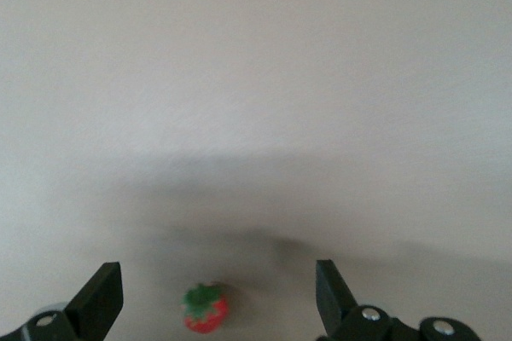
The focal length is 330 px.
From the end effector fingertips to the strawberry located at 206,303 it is 3.4 in.
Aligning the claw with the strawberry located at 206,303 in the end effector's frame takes 0.5 in to the left and 2.4 in down.
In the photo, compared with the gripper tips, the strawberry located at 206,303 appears lower.
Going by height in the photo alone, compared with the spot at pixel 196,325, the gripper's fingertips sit higher.
